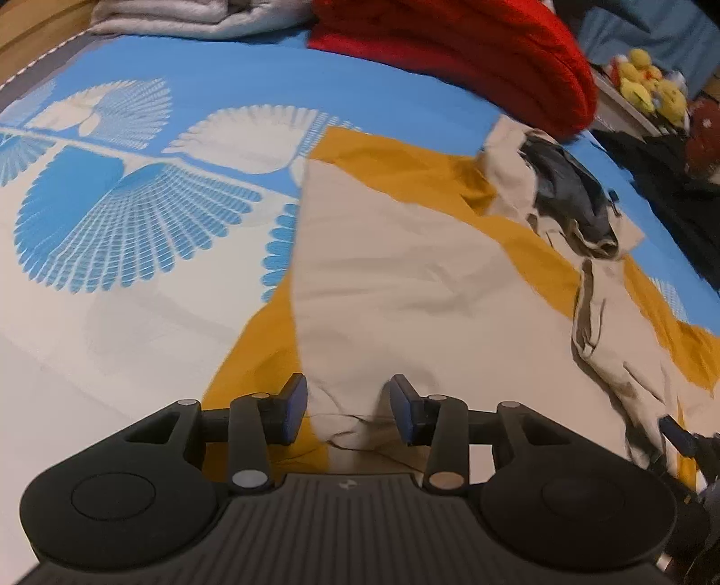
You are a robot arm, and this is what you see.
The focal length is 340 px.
As the crow flies, the beige-and-mustard hooded jacket at x=405, y=293 to the bed at x=134, y=315 is 7 inches.
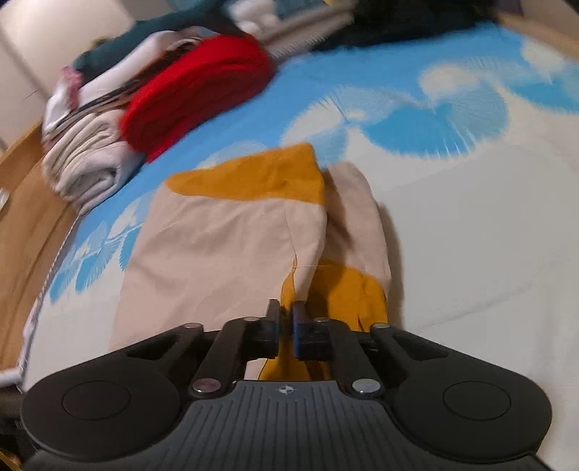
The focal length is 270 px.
As the crow flies, the red folded garment at x=195, y=90 to the surface at x=144, y=455 is 36 inches.
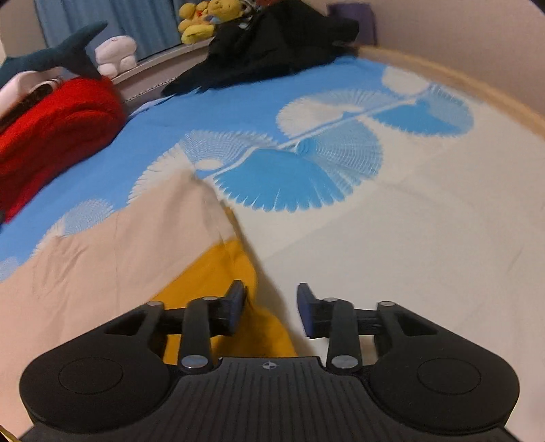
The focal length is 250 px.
As the crow flies, the surface at x=451, y=74 to the black garment at x=272, y=44 is 20 inches.
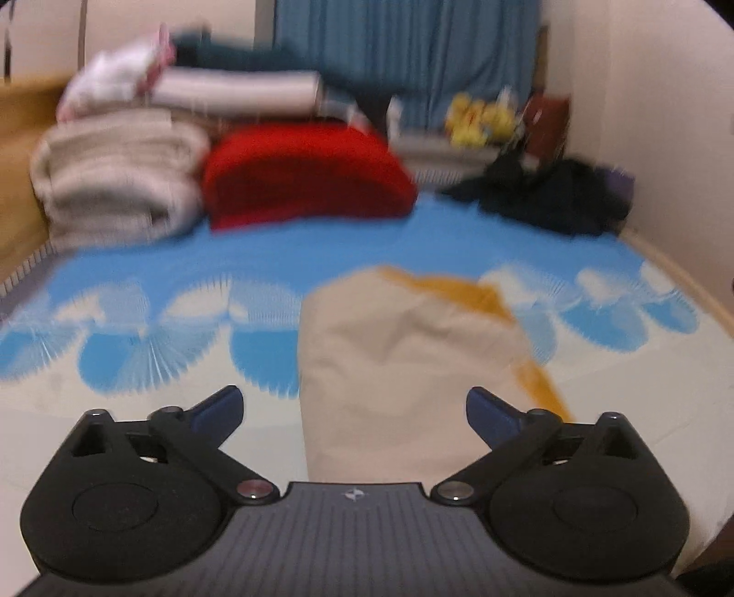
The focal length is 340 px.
As the crow flies, the red blanket at x=308, y=175 to the surface at x=83, y=306 is 24 inches.
